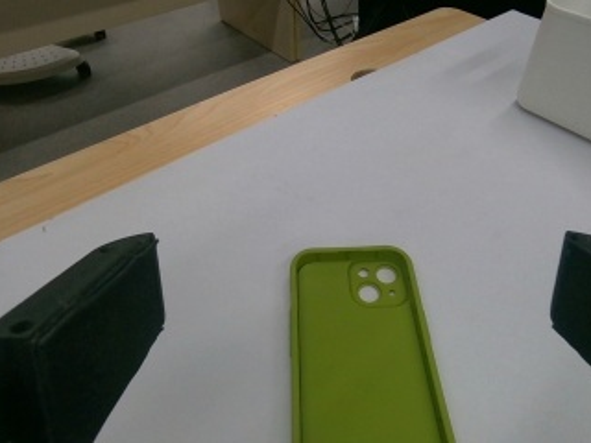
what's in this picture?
a green phone case lies on a white tabletop between two dark gripper fingers, with a wooden edge and part of a white container farther back.
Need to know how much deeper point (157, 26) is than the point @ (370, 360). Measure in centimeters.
175.3 cm
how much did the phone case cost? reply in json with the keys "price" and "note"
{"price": null, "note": "can't tell the price from a photo"}
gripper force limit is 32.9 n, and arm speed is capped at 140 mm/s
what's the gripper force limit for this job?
the gripper force limit is 32.9 n.
